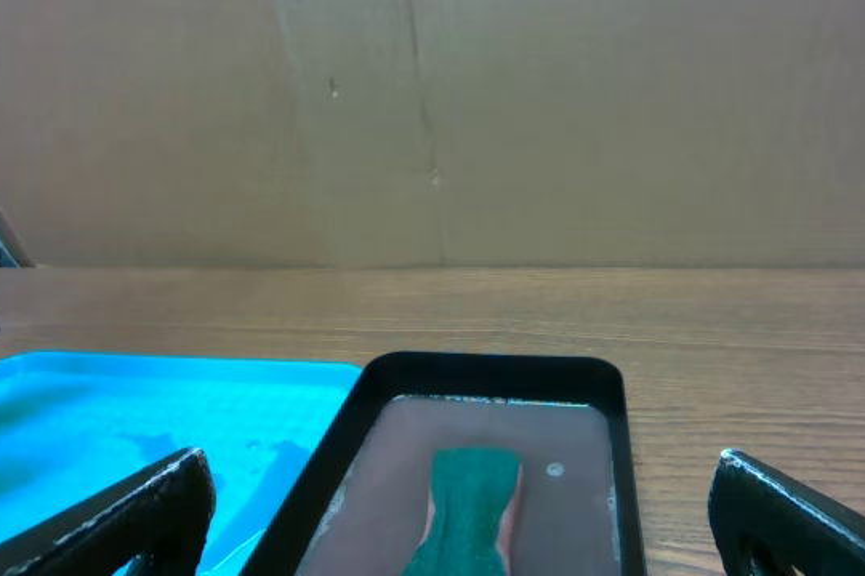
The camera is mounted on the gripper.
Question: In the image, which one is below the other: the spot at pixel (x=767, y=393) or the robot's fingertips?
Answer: The robot's fingertips

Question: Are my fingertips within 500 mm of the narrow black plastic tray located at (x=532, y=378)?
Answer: Yes

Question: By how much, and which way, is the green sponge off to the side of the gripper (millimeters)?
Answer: right by 9

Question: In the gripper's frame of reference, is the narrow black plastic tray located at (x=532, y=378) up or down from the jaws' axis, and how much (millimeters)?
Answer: down by 151

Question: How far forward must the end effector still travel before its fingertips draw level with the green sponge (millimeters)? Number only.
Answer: 170

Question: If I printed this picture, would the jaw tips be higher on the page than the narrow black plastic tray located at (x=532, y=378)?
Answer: No

